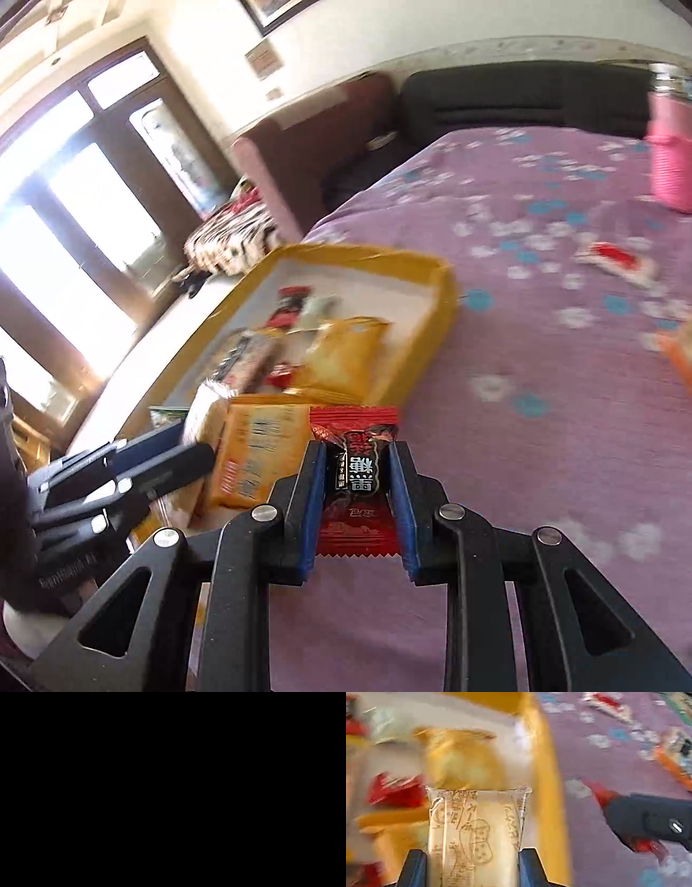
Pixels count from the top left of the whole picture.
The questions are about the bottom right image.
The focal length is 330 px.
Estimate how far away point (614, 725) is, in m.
0.38
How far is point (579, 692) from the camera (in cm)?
40.8
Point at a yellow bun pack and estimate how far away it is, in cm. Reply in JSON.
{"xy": [458, 759], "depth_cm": 22.5}
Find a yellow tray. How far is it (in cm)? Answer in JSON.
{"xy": [546, 764], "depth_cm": 24.1}
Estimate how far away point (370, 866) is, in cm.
17.0
